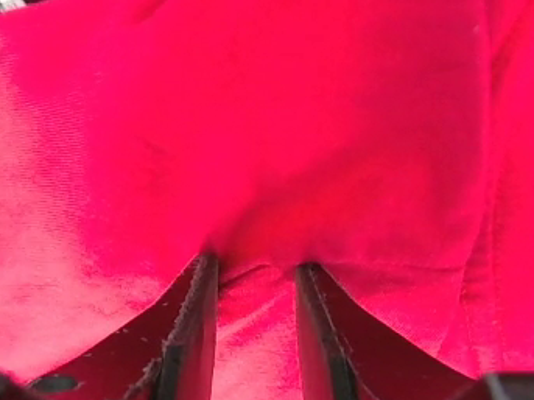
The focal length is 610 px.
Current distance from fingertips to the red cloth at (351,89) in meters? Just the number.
0.052
